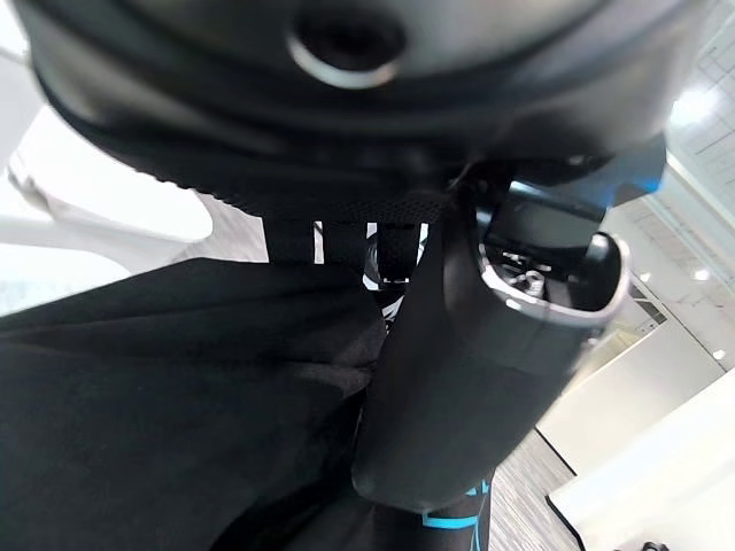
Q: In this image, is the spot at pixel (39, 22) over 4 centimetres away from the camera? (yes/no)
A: Yes.
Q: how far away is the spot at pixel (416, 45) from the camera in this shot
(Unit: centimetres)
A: About 6 centimetres.
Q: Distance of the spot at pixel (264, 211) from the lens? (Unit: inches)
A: About 4 inches.
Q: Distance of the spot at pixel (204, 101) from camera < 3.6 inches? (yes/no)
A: Yes.
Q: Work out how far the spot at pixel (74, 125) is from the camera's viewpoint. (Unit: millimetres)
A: About 70 millimetres.
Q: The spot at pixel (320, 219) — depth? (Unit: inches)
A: About 4 inches.
